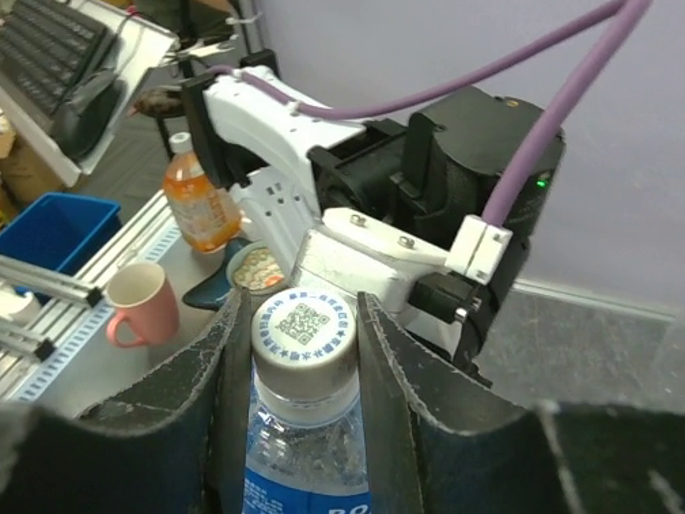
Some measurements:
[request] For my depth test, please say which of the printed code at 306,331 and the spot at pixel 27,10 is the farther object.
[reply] The spot at pixel 27,10 lies farther out.
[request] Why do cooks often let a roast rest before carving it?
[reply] Resting lets the juices settle back into the meat so fewer run out when it is cut.
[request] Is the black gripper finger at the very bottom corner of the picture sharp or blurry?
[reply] Rather blurry
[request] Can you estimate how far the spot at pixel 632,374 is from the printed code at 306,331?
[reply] roughly 64.8 centimeters
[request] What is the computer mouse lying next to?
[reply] A black keyboard
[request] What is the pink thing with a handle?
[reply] A mug
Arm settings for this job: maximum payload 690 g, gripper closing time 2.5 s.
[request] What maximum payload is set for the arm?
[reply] 690 g
